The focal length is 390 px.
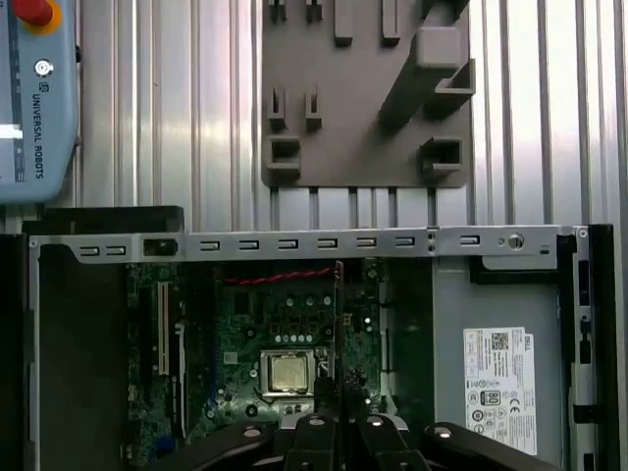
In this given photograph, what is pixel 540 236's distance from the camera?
0.727ft

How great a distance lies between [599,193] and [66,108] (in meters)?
0.527

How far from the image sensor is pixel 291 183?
38.6 cm

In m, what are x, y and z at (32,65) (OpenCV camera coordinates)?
(-0.261, -0.164, 0.359)

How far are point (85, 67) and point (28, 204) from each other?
149mm

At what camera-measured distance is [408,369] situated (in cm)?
30.1

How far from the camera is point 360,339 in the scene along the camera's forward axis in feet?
1.228

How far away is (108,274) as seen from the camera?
13.46 inches

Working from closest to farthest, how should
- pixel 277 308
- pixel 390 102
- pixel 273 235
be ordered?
pixel 273 235 → pixel 390 102 → pixel 277 308

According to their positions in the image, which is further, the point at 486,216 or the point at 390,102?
the point at 486,216

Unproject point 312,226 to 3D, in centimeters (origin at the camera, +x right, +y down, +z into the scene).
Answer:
(0.0, -1.5, 39.0)

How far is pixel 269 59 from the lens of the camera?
1.271ft

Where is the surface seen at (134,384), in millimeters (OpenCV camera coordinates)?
(-170, 137, 370)

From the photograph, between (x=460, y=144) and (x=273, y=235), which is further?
(x=460, y=144)

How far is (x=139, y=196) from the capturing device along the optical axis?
1.273 ft

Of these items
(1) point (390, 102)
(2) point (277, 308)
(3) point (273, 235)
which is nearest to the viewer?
(3) point (273, 235)

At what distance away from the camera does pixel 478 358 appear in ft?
0.766

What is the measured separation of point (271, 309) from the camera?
14.71 inches

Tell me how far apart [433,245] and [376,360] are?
0.191 meters

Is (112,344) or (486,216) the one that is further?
(486,216)

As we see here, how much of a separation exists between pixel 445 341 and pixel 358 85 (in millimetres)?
267

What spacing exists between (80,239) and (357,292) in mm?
240

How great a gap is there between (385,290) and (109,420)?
0.895ft
